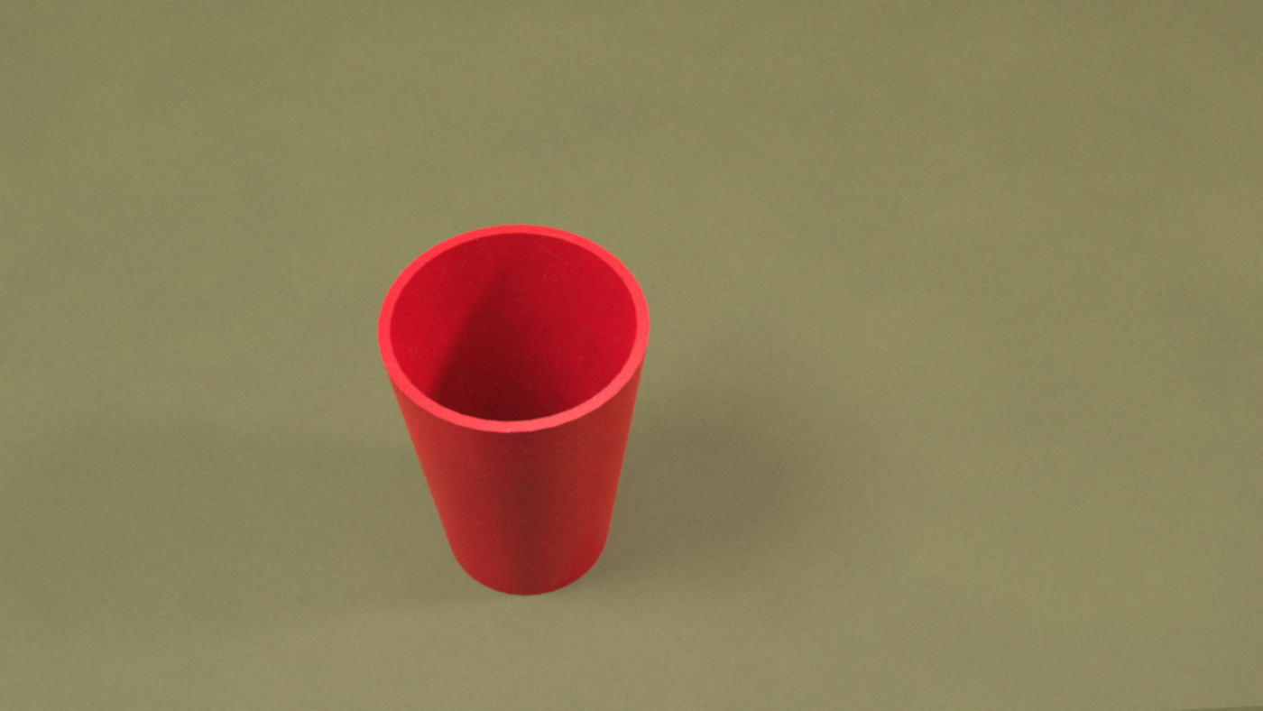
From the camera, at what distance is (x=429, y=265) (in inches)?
16.04

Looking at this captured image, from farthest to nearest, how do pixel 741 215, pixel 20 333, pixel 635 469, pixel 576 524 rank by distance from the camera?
pixel 741 215
pixel 20 333
pixel 635 469
pixel 576 524

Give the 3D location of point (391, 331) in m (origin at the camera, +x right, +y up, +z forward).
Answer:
(-0.060, 0.006, 0.393)

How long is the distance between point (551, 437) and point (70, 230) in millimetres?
246

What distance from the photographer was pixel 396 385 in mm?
382

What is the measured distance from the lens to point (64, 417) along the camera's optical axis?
0.489 metres

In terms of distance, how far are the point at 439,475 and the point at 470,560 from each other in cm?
4.7

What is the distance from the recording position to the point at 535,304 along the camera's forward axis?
16.95 inches

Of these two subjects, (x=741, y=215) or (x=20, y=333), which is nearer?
(x=20, y=333)

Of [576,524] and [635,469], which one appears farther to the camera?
[635,469]

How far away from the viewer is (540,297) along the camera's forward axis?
428 mm

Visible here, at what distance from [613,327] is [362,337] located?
4.91 inches

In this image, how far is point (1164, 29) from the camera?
0.615 meters

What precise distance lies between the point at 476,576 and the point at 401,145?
18.7 centimetres

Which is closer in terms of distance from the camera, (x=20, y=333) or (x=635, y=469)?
(x=635, y=469)

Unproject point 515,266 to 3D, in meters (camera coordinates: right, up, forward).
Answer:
(-0.031, 0.024, 0.421)

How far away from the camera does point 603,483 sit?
416 mm

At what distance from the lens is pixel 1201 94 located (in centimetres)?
59.1

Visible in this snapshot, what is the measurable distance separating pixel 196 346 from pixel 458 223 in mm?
99

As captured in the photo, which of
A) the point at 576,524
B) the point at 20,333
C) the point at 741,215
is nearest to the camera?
the point at 576,524

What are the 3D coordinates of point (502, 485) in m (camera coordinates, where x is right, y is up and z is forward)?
(-0.032, -0.033, 0.395)

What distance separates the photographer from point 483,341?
437 millimetres

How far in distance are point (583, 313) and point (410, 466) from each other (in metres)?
0.089
